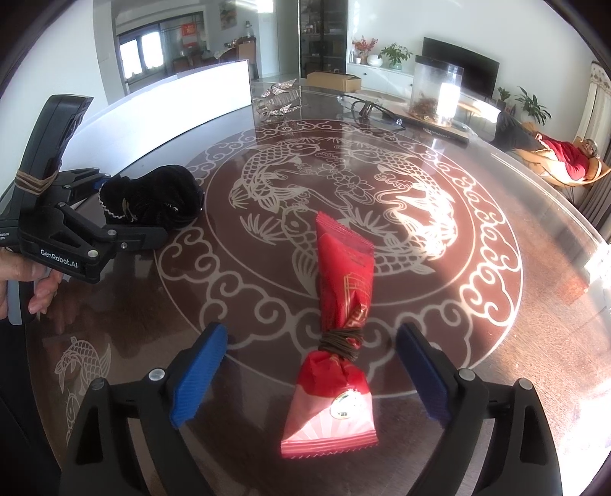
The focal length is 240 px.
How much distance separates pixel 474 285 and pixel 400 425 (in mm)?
104

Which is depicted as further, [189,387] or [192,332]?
[192,332]

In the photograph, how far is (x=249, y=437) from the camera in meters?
0.08

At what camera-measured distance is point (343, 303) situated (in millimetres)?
95

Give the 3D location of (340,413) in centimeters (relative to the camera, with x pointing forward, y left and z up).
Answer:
(7.0, -1.1, -5.4)

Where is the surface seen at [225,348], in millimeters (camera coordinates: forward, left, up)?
(107, 42, -44)

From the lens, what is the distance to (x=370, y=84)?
2.23m

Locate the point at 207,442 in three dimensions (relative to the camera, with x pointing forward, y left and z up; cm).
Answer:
(8.0, 4.9, -8.8)

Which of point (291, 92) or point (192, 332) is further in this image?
point (291, 92)

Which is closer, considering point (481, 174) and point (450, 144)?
point (481, 174)

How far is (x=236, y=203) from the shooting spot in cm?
18.1

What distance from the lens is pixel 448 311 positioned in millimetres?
121

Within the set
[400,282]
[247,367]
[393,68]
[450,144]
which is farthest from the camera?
[393,68]

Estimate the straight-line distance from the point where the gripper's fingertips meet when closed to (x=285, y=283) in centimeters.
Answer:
2.8

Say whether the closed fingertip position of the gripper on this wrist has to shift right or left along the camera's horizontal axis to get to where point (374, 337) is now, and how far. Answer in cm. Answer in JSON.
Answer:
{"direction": "right", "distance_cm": 3.3}

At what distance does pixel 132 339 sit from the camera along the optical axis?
0.360 feet

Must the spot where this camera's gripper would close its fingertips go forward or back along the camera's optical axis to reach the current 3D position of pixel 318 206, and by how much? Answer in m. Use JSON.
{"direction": "forward", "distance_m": 0.047}

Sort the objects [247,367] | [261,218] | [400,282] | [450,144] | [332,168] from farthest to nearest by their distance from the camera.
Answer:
[450,144]
[332,168]
[261,218]
[400,282]
[247,367]

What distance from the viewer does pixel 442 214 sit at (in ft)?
0.57

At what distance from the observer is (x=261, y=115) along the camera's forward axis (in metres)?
0.33

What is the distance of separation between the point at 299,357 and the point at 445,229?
145 millimetres

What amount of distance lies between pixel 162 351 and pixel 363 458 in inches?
4.70

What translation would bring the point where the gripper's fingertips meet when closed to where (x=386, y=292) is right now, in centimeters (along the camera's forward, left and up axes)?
(0.2, -4.4, 1.8)

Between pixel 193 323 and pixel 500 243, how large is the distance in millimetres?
242

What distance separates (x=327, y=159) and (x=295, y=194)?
6.7cm

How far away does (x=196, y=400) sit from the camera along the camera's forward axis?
0.07m

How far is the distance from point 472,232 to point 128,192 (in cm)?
27.8
